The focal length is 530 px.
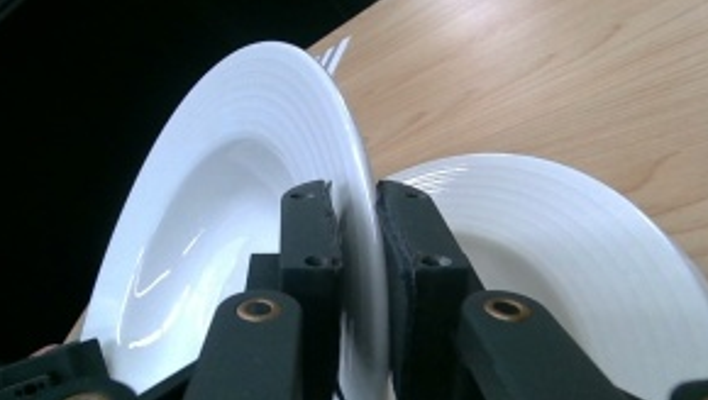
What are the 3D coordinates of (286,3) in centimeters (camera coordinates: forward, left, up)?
(155.1, 20.0, 58.2)

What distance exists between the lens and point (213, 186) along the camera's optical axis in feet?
0.698

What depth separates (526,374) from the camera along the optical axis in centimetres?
6.0

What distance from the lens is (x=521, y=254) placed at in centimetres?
16.0

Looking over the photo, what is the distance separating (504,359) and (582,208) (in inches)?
3.97

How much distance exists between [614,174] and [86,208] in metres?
1.329

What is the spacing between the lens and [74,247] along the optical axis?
1.263 m

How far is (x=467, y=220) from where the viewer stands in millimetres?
179

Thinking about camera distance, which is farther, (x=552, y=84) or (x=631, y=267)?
(x=552, y=84)

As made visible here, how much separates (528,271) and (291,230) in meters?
0.094

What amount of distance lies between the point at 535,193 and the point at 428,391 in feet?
0.317

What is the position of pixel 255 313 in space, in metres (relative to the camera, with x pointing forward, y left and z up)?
(0.072, 0.014, -0.016)

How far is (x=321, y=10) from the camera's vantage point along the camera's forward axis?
1.570 m

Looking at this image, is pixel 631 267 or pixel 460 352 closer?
pixel 460 352

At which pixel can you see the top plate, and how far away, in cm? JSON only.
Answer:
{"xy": [220, 220], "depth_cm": 21.5}

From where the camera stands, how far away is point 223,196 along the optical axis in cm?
21.1

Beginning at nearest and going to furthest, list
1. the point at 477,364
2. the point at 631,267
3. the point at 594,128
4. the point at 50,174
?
the point at 477,364, the point at 631,267, the point at 594,128, the point at 50,174

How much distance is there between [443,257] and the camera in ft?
0.259
